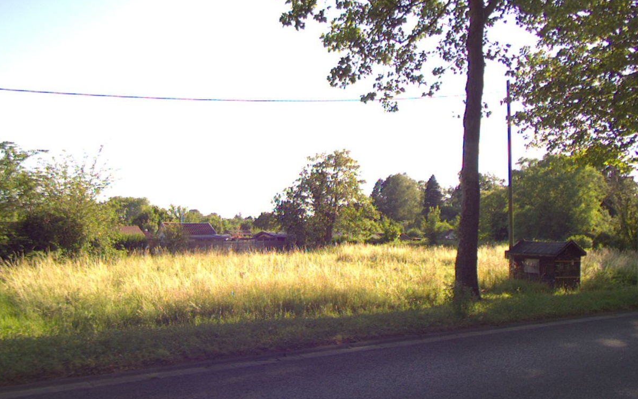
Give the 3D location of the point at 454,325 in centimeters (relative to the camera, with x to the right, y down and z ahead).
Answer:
(196, 178, 796)

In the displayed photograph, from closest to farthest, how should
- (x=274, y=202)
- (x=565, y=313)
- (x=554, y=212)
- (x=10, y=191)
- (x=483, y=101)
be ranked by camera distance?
(x=565, y=313), (x=483, y=101), (x=10, y=191), (x=274, y=202), (x=554, y=212)

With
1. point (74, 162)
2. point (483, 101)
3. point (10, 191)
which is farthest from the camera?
point (74, 162)

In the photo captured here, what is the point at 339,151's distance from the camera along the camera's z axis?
204ft

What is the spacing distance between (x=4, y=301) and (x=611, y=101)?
19877 mm

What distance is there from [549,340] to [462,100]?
5.34m

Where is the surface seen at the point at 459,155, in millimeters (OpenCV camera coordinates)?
(2853, -858, 11396)

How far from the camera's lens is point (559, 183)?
7773 cm

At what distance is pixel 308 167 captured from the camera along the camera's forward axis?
61290mm

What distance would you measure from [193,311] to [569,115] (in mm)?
14522

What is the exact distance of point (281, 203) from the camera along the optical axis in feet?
181

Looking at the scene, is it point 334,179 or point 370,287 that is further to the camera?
point 334,179

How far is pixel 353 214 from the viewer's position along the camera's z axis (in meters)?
61.2

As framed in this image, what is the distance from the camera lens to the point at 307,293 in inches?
673

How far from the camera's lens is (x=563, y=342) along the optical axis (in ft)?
24.0

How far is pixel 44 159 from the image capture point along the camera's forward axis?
3142 cm

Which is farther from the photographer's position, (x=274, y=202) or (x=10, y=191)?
(x=274, y=202)

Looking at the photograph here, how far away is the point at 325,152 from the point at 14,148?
3956cm

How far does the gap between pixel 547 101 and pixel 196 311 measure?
14722mm

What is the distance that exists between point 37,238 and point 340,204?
32232 millimetres

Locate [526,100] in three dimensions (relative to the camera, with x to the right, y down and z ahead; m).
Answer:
(7.74, -3.57, 21.41)

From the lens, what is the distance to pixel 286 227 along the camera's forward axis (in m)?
55.0

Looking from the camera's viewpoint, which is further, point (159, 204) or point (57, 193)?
point (159, 204)
